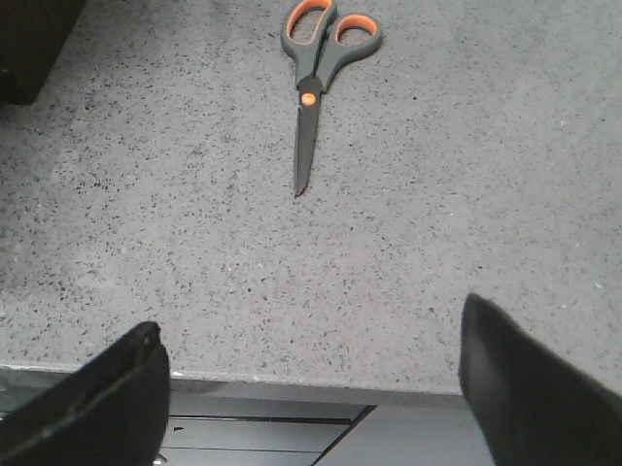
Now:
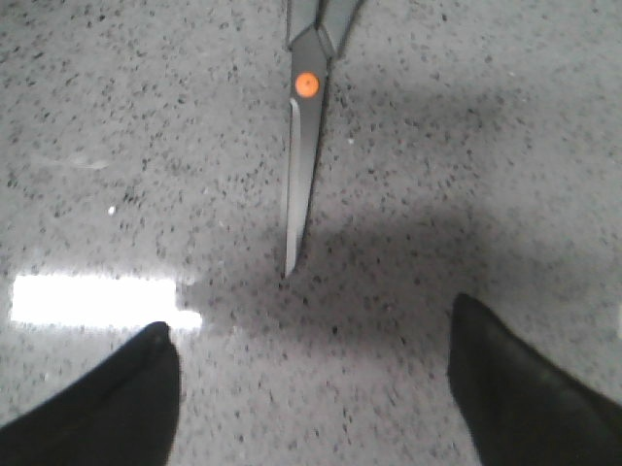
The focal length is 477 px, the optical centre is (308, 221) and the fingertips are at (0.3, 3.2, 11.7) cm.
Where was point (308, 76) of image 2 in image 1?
[309, 94]
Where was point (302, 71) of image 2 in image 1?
[305, 92]
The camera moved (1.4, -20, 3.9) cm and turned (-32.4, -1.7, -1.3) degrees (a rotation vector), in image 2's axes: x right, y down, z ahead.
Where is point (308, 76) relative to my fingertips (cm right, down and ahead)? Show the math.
Match in image 1: (309, 94)
Lens distortion: small
Corrected for the turn = (309, 94) rotated by (32.4, 1.7, 1.3) degrees = (335, -296)
Parallax in y = -296 - 76 = -372 px
Pixels from centre = -296 - 221 = -517 px
Depth = (focal length * move down - pixels from centre * move ahead) / parallax = (477 * (-20) - (-517) * 3.9) / (-372) = (-9540 - (-2016.3)) / (-372) = -7523.7 / (-372) = 20.2 cm
Right of the camera = (x - centre x) * depth / focal length = (308 - 308) * 20.2 / 477 = 0.0 cm
Down from the camera = (y - centre y) * depth / focal length = (76 - 221) * 20.2 / 477 = -6.1 cm
Offset = (right, down, depth) - fingertips = (0.0, -6.1, 20.2) - (0.3, 3.2, 11.7) = (-0.3, -9.3, 8.5) cm
Between the fingers? no
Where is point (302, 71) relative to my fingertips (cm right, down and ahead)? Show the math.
Match in image 1: (305, 92)
Lens distortion: small
Corrected for the turn = (305, 92) rotated by (32.4, 1.7, 1.3) degrees = (330, -300)
Parallax in y = -300 - 71 = -371 px
Pixels from centre = -300 - 221 = -521 px
Depth = (focal length * move down - pixels from centre * move ahead) / parallax = (477 * (-20) - (-521) * 3.9) / (-371) = (-9540 - (-2031.9)) / (-371) = -7508.1 / (-371) = 20.2 cm
Right of the camera = (x - centre x) * depth / focal length = (302 - 308) * 20.2 / 477 = -0.3 cm
Down from the camera = (y - centre y) * depth / focal length = (71 - 221) * 20.2 / 477 = -6.4 cm
Offset = (right, down, depth) - fingertips = (-0.3, -6.4, 20.2) - (0.3, 3.2, 11.7) = (-0.6, -9.6, 8.5) cm
Between the fingers? no
